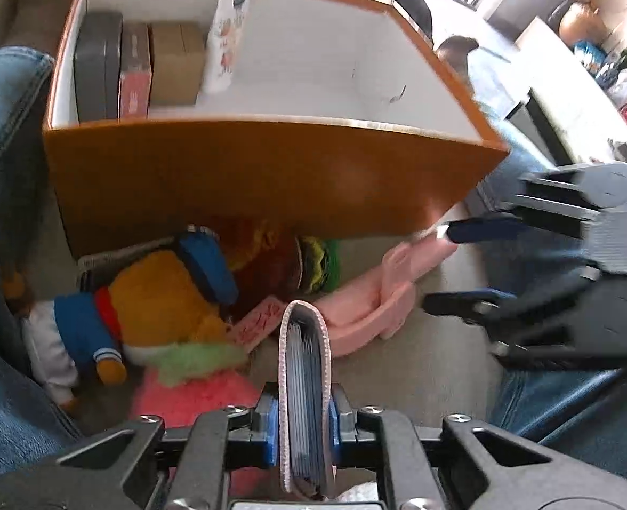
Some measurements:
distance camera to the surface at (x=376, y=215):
29 cm
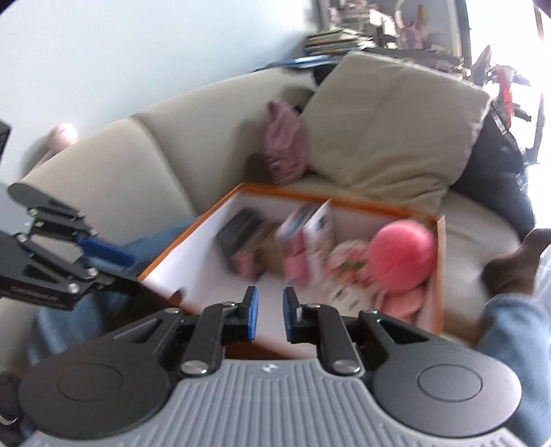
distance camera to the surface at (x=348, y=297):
27 cm
